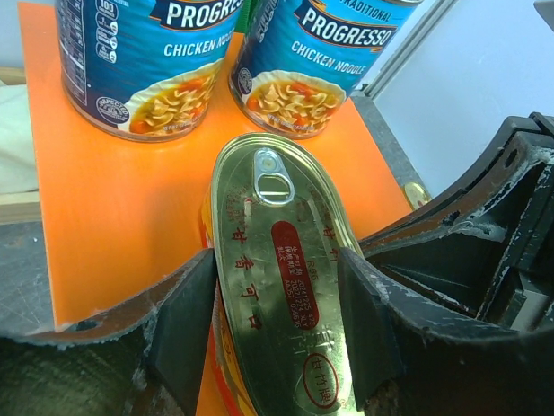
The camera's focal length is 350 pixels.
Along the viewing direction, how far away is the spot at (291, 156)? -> Looks like 6.9 inches.
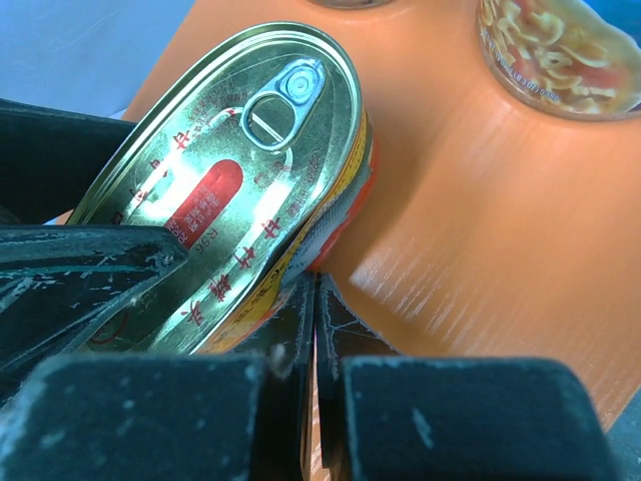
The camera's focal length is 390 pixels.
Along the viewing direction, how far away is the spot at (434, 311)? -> Looks like 5.6 inches.
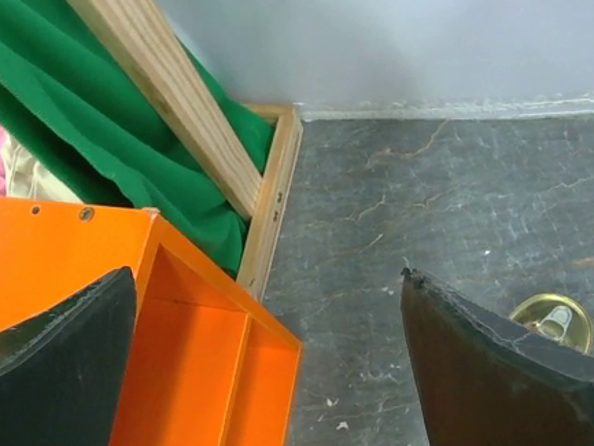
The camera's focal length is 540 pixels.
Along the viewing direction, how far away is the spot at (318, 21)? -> Looks like 20.3 inches.
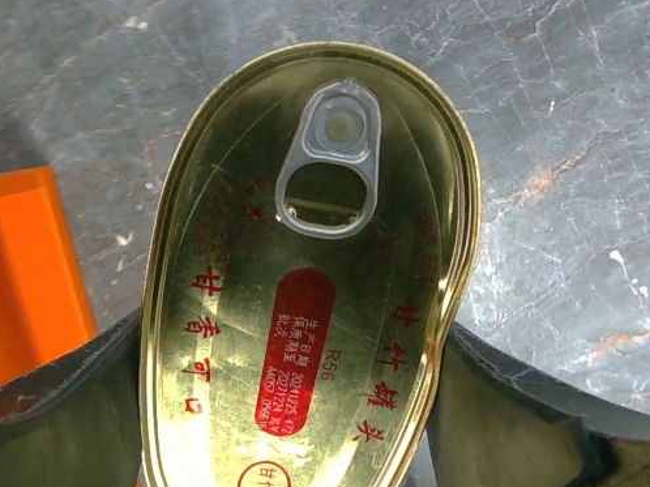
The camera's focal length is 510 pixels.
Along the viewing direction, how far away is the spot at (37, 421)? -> Looks like 2.8 inches.
